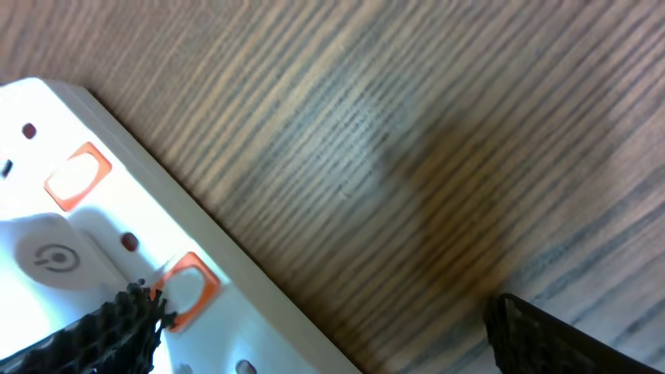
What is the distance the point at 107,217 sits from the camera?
11.1 cm

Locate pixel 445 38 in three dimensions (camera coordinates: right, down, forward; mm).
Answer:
(36, -45, 103)

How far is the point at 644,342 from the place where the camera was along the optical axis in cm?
9.6

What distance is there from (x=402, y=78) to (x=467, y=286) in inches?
2.72

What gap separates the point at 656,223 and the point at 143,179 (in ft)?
0.518

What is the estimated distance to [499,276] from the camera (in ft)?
0.340

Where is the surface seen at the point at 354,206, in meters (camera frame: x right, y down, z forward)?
(0.009, 0.007, 0.114)

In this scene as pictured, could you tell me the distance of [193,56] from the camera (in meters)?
0.126

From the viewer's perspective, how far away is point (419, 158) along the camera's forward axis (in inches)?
4.23

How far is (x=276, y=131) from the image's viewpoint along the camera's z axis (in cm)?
11.9

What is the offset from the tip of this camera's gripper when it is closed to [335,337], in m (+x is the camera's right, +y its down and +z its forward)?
(0.002, 0.019, 0.024)

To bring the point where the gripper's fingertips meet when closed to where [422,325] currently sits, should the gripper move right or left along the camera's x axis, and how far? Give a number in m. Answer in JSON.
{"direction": "right", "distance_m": 0.031}

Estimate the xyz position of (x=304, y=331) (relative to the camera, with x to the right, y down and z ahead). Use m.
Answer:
(-0.008, 0.048, 0.111)

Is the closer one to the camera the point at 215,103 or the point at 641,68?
the point at 641,68

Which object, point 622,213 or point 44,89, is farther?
point 44,89

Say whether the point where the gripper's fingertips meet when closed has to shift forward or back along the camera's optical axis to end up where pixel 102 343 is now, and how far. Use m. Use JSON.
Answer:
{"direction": "back", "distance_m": 0.025}

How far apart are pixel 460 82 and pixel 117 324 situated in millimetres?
111

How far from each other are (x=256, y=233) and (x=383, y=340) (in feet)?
0.191

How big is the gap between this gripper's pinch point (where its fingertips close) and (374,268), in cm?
2.5

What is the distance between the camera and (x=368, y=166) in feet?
0.368

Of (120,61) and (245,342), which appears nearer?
(245,342)

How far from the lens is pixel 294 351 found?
0.102 m

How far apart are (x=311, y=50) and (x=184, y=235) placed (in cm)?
7.5

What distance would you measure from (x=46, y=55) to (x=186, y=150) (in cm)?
8.1

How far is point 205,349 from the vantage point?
0.103 meters
